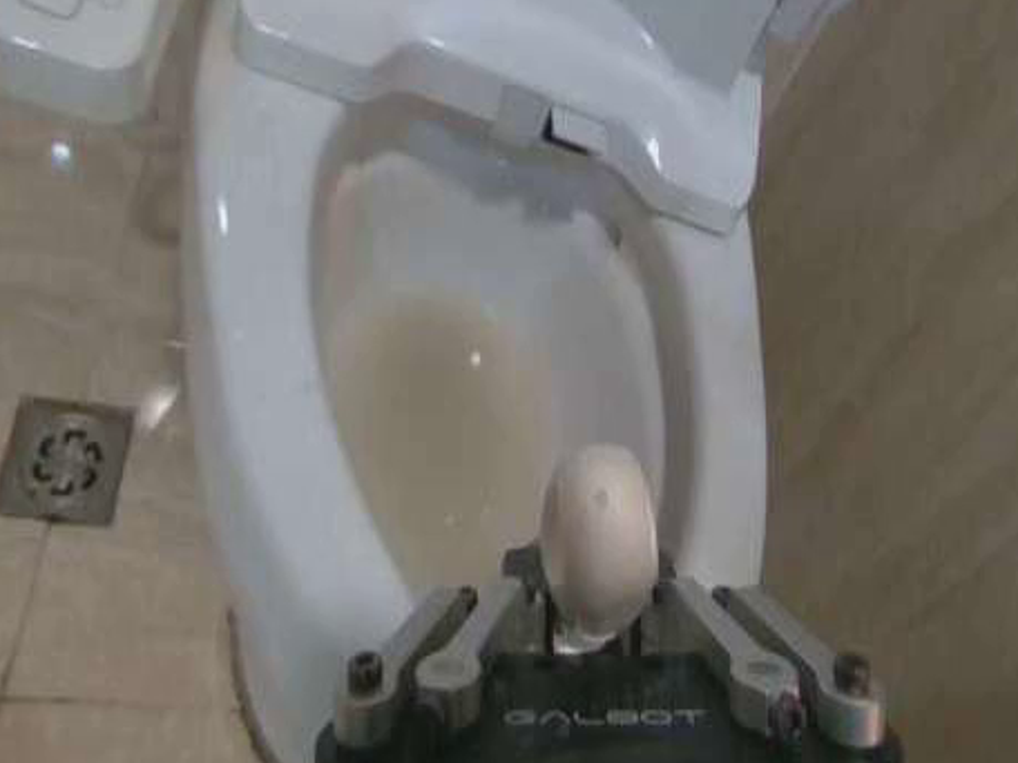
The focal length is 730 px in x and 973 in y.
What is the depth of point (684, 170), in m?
0.549
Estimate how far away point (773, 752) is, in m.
0.119
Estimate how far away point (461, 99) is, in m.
0.508
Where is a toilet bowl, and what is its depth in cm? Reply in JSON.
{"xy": [429, 306], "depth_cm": 60.9}
